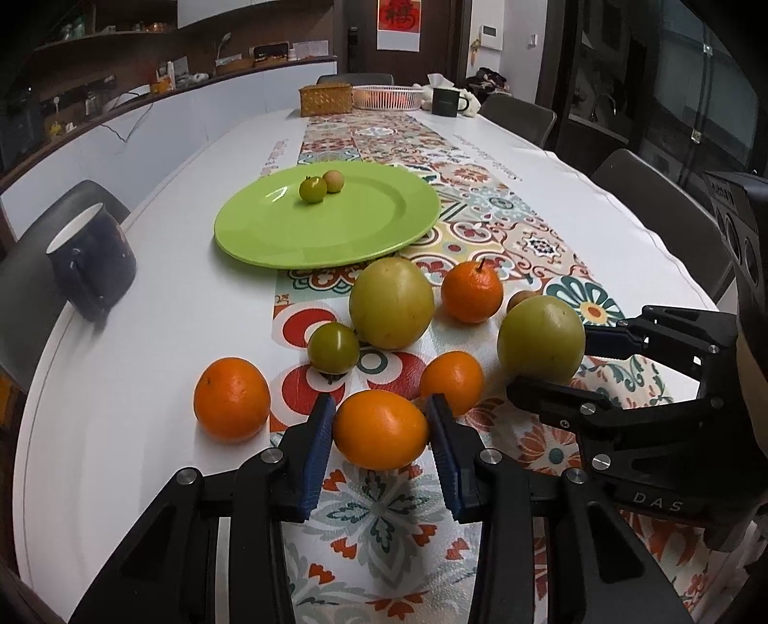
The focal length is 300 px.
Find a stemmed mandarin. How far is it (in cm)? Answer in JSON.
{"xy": [472, 292], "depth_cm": 17.0}
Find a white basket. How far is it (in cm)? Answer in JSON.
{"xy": [388, 96], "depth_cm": 72.8}
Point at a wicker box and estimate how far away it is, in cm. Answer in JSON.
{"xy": [325, 99], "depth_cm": 67.8}
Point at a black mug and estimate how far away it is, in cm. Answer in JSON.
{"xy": [444, 102], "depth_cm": 71.2}
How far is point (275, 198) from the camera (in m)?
0.293
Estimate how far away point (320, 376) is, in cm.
16.4
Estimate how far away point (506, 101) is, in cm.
71.7
